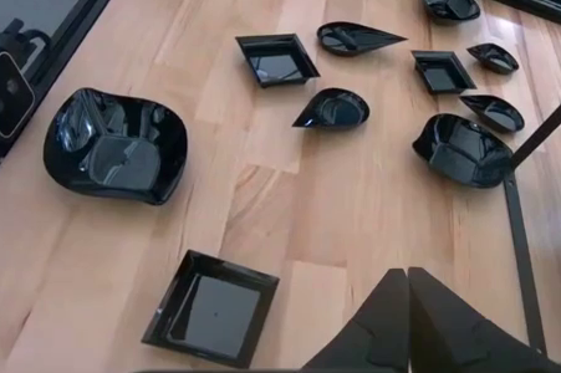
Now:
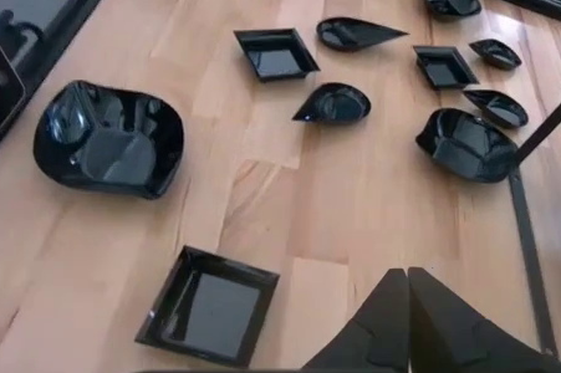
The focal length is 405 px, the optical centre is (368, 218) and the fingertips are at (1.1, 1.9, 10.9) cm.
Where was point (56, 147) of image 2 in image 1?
[66, 156]
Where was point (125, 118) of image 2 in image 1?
[128, 124]
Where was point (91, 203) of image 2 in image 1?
[98, 208]
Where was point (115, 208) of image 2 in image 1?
[120, 213]
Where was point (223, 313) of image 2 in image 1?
[224, 315]
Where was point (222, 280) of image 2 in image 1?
[221, 282]
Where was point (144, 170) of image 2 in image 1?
[149, 176]
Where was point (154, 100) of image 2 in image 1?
[159, 108]
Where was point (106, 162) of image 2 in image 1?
[111, 166]
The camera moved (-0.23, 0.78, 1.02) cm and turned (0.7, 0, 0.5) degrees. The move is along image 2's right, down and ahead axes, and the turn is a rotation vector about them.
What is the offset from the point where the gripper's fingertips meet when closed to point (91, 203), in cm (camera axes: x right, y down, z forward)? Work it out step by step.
In image 1: (98, 208)
Lens distortion: small, but the shift is too small to rely on once the turn is undone
Estimated depth ≈ 26.3 cm
Right of the camera ≈ -18.2 cm
Down from the camera ≈ -1.0 cm
Offset = (right, down, depth) - fingertips = (-18.2, -1.0, 26.3) - (1.1, 1.9, 10.9) = (-19.3, -2.9, 15.4) cm
Between the fingers? no
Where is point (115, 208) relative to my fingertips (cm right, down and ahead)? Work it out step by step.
In image 1: (120, 213)
Lens distortion: small
Without the rotation = (120, 213) rotated by (-0.7, 0, -0.5) degrees = (120, 220)
Parallax in y = 220 - 208 = 12 px
Pixels from centre = 220 - 218 = 2 px
Depth = (focal length · move down - pixels from centre · move ahead) / parallax = (405 · 0.78 - 2 · 1.02) / 12 = (315.9 - 2.04) / 12 = 313.86 / 12 = 26.2 cm
Right of the camera ≈ -16.6 cm
Down from the camera ≈ -0.7 cm
Offset = (right, down, depth) - fingertips = (-16.6, -0.7, 26.2) - (1.1, 1.9, 10.9) = (-17.7, -2.6, 15.3) cm
Between the fingers? no
